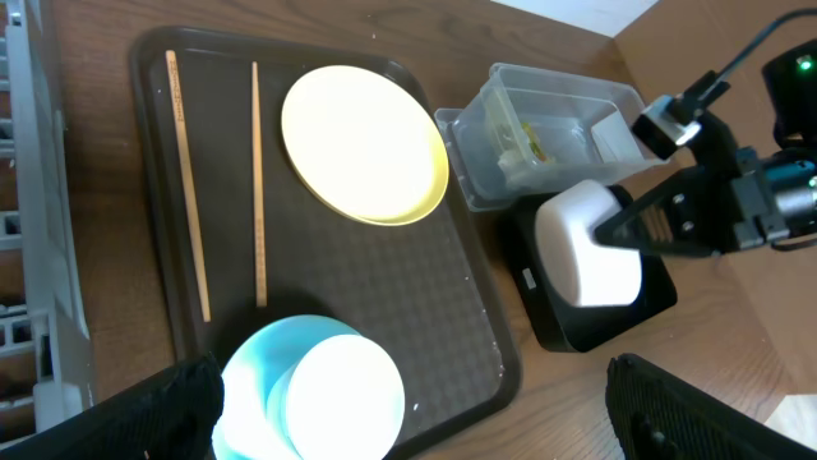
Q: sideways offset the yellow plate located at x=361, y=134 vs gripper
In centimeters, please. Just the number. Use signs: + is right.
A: -5.3
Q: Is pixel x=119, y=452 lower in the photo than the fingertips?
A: yes
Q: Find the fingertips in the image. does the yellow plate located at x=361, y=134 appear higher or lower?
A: higher
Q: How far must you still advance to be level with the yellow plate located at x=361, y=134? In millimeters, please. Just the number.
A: 367
